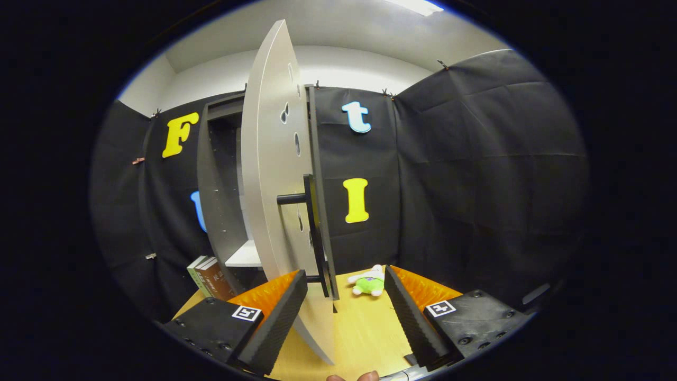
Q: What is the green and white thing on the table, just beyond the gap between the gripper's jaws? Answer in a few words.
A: A small plush toy
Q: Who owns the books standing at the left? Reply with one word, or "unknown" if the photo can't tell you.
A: Unknown
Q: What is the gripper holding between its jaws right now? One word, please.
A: Nothing
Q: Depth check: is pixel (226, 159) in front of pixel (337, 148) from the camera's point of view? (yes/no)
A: Yes
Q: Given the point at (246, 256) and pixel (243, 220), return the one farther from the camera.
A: pixel (243, 220)
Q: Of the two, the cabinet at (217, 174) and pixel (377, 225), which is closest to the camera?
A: cabinet at (217, 174)
